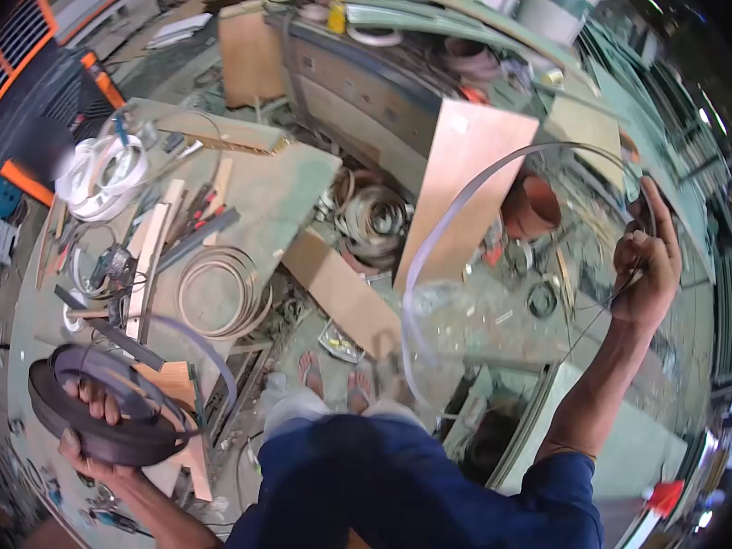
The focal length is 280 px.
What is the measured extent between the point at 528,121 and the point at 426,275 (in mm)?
865

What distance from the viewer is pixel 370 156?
127.8 cm

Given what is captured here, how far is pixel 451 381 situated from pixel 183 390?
1239 mm

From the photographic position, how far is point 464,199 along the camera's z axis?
1.586 feet

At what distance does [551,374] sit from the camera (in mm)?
710

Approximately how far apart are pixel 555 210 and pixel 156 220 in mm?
1760

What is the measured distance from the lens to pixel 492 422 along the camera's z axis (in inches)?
38.95

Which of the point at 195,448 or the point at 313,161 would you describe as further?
the point at 313,161

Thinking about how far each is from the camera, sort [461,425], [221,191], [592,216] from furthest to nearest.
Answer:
[592,216] > [461,425] > [221,191]

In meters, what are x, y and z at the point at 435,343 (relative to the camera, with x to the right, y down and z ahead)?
(0.360, 0.352, 1.392)

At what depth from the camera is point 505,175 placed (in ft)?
2.704

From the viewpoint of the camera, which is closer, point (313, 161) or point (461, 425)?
point (313, 161)

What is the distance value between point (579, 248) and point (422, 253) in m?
1.690

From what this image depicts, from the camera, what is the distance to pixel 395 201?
4.472 ft

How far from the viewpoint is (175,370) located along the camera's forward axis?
54.2cm

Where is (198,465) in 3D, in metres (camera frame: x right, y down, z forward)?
(-0.416, 0.485, 0.496)

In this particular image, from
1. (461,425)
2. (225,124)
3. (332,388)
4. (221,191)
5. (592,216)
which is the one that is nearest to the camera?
(221,191)

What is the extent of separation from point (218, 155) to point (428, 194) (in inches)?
27.66

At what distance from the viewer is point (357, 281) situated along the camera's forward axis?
4.219 ft

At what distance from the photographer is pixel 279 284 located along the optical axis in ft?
4.516

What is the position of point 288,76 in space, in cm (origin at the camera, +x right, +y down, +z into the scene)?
(-37.9, -99.9, 113.0)

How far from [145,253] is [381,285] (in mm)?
1065

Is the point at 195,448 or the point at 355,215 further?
the point at 355,215
